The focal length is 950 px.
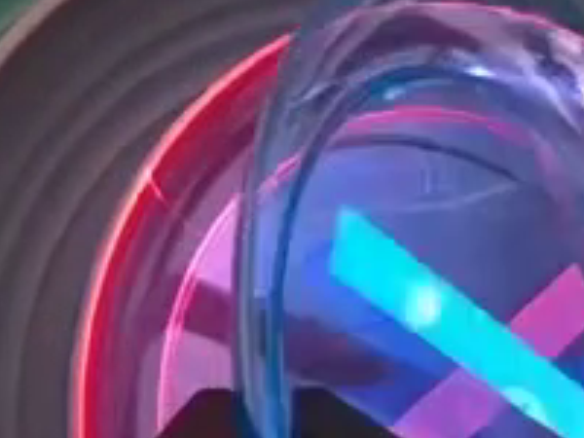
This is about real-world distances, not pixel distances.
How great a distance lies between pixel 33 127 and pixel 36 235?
17 millimetres

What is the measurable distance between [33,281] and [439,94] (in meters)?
0.068

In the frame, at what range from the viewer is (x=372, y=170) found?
0.135 m

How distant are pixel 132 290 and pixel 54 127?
1.16 inches

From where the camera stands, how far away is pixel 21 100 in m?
0.148

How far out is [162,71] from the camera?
0.160 meters

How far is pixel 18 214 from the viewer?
0.477ft

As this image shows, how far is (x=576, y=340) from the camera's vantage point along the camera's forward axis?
148 mm

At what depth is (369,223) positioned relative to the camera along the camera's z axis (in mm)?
133

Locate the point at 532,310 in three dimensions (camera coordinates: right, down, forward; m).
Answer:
(0.035, 0.014, 0.145)

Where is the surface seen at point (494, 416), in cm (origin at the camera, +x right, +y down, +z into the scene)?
(2.8, 2.8, 13.8)

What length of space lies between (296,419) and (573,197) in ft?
0.240

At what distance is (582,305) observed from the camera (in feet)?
0.491

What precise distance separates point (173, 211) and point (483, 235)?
0.162 feet

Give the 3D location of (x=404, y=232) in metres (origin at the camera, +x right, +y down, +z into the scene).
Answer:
(0.015, 0.002, 0.135)

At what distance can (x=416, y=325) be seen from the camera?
5.27 inches

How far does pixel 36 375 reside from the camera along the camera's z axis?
0.143 meters
